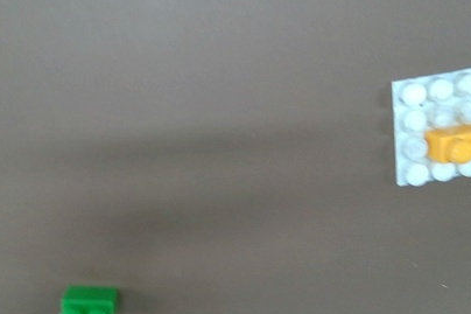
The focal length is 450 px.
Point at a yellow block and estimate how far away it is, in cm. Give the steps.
Position in the image: (457, 144)
Opposite edges: (462, 125), (468, 161)
Size in the image = √((468 - 462)² + (161 - 125)²) = 36 px
Actual size ≈ 4.3 cm
Depth = focal length × actual size / size in the image = 450 × 4.3 / 36 = 53.8 cm
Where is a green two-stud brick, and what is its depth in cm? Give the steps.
Position in the image: (89, 306)
Opposite edges: (61, 306), (116, 309)
Size in the image = √((116 - 61)² + (309 - 306)²) = 55 px
Actual size ≈ 6.6 cm
Depth = focal length × actual size / size in the image = 450 × 6.6 / 55 = 54.0 cm
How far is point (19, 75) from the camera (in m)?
0.516
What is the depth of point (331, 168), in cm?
55.1
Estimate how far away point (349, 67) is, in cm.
52.0
